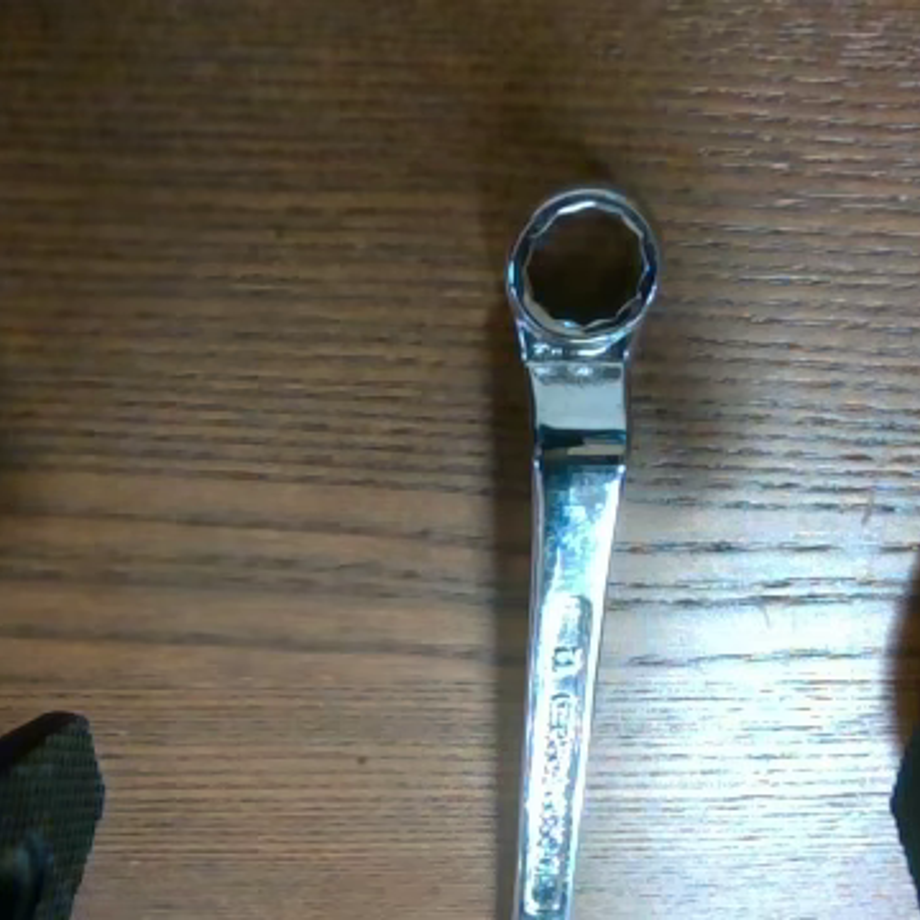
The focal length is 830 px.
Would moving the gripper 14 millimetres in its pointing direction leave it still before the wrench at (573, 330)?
yes
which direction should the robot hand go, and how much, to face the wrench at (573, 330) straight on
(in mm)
9 millimetres to the right and 43 millimetres up
